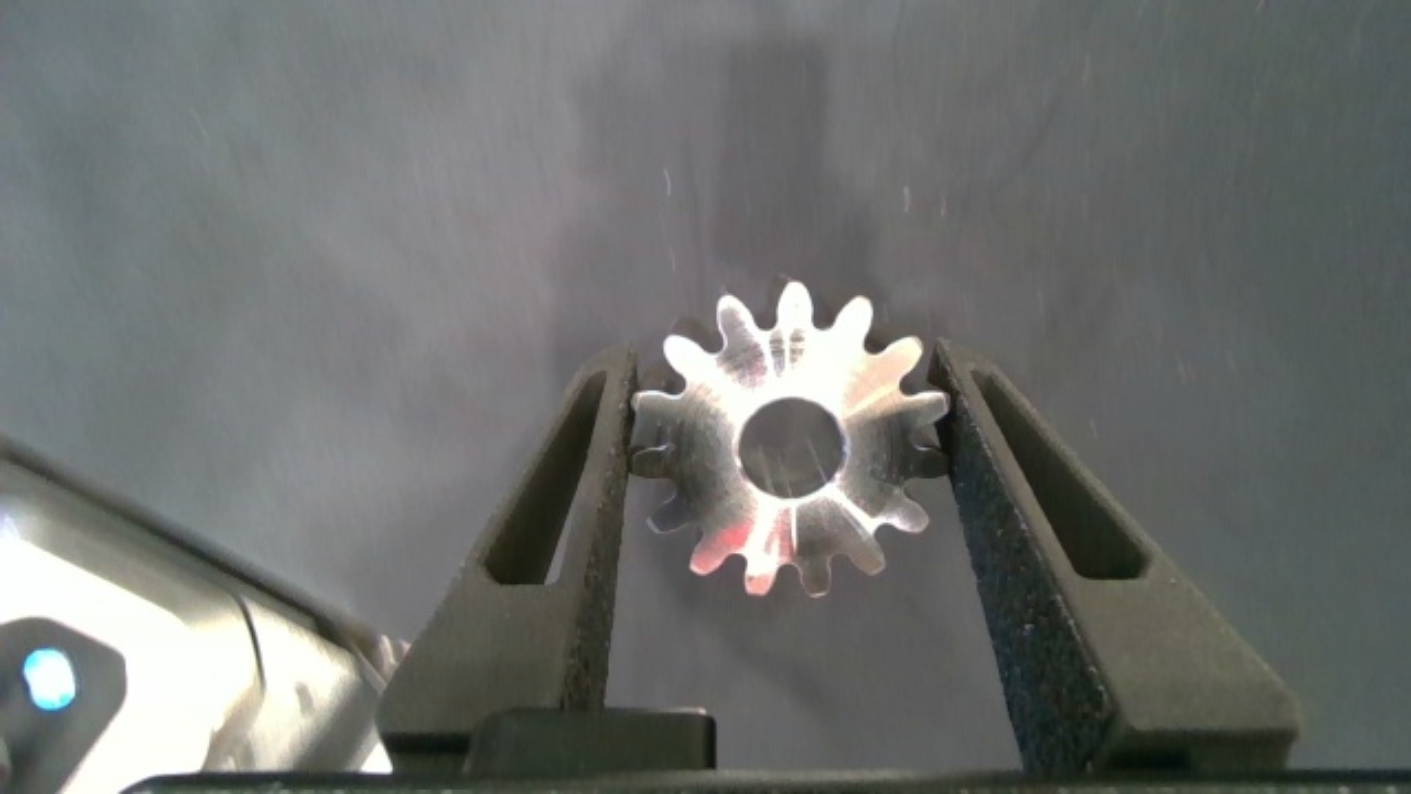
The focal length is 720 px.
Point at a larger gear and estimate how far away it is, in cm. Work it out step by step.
Pixel: (790, 362)
Edges: (791, 283), (791, 563)
Apparent span = 563 - 283 = 280 px
Real span: about 4.2 cm
Distance from the camera = focal length * real span / apparent span = 720 * 4.2 / 280 = 10.8 cm
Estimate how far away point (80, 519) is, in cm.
27.9
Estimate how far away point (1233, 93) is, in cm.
17.0
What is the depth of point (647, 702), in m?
0.25
